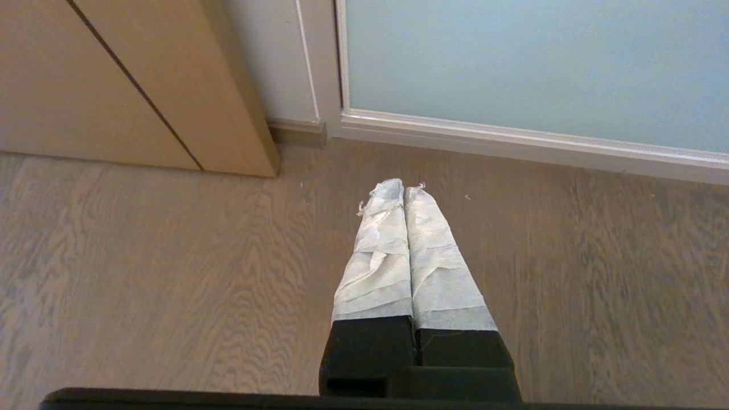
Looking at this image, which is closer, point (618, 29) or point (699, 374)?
point (618, 29)

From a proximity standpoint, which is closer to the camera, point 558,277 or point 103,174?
point 558,277

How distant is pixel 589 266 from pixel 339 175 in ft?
1.859

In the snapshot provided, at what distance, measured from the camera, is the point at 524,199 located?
2.712ft

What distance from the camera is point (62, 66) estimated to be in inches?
20.66

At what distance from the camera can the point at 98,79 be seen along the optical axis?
1.786 ft

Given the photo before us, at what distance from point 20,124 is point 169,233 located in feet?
1.078

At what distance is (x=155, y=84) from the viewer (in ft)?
1.787

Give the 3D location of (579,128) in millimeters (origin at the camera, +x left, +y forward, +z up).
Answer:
(-451, 770, 175)

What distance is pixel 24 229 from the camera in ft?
2.559

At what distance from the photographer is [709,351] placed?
0.702 metres

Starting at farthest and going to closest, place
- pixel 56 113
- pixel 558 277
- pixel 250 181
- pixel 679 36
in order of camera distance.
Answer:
pixel 250 181 → pixel 558 277 → pixel 56 113 → pixel 679 36

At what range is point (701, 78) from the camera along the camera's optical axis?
607 millimetres

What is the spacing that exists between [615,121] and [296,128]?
65.7 cm

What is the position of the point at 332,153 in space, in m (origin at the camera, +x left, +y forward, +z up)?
(0.076, 0.866, 0.137)

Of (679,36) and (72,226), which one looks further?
(72,226)

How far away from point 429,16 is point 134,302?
2.455ft

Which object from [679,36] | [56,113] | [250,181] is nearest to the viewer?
[679,36]

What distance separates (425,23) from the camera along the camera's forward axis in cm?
57.9

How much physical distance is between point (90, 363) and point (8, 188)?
46.0cm

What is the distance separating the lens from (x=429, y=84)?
703mm

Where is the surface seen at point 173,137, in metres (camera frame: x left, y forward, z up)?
(0.355, 0.682, 0.138)

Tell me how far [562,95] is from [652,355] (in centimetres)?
52.2
